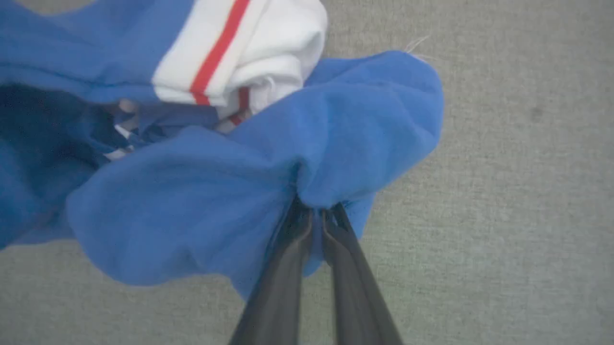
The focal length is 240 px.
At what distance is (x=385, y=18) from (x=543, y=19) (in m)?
0.103

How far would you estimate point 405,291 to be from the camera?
0.123m

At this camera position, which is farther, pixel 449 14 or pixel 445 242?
pixel 449 14

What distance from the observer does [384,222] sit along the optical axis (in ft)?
0.413

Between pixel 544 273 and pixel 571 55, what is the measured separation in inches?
5.24

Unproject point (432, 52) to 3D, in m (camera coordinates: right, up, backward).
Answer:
(0.074, 0.070, -0.139)

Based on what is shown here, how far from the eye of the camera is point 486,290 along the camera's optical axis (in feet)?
0.390

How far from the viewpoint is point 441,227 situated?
12.3 cm

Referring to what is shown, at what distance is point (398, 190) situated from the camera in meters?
0.126

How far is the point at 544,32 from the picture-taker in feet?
0.462

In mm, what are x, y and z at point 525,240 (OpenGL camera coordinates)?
(113, -37, -120)

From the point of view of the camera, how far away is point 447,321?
0.120 metres

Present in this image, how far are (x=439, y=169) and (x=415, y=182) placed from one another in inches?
0.59

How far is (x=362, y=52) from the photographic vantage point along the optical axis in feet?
0.457

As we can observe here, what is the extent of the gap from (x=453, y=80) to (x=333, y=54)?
7.1 centimetres

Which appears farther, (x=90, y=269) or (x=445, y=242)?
(x=90, y=269)

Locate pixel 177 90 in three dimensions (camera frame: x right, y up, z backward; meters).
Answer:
(-0.049, 0.030, -0.087)

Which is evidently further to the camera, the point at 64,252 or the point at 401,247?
the point at 64,252

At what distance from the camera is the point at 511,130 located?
0.427 ft

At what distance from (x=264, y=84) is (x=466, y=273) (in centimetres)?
13.6

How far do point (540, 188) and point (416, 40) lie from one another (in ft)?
0.354
